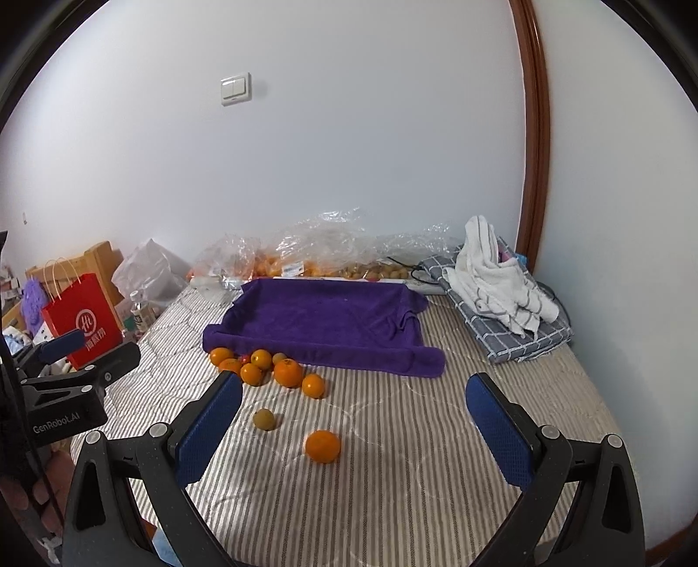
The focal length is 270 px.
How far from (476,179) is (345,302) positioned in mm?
474

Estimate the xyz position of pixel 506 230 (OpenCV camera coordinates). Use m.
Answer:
(0.440, -0.192, 0.671)

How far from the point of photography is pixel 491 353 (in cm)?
39.2

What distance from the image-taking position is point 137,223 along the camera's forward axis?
0.681 meters

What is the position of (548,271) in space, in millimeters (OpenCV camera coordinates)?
(523, -69, 585)

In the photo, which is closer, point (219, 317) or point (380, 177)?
point (219, 317)

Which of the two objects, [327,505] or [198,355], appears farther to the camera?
[198,355]

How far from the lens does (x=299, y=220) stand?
0.683 m

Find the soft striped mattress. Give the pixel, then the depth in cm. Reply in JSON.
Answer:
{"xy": [436, 436], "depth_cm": 28.9}

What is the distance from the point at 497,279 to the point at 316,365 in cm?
35.1

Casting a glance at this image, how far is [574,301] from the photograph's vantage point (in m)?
0.476

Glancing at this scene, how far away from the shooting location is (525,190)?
23.62 inches

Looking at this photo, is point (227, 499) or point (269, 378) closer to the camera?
point (227, 499)

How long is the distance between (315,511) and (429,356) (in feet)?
0.857

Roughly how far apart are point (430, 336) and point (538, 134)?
61.4 centimetres

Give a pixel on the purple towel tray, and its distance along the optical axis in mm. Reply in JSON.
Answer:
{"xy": [322, 314], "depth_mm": 518}

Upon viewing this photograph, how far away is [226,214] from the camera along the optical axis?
67.7 cm

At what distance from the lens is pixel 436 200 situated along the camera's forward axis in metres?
0.645

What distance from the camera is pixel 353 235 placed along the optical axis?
63.3 centimetres
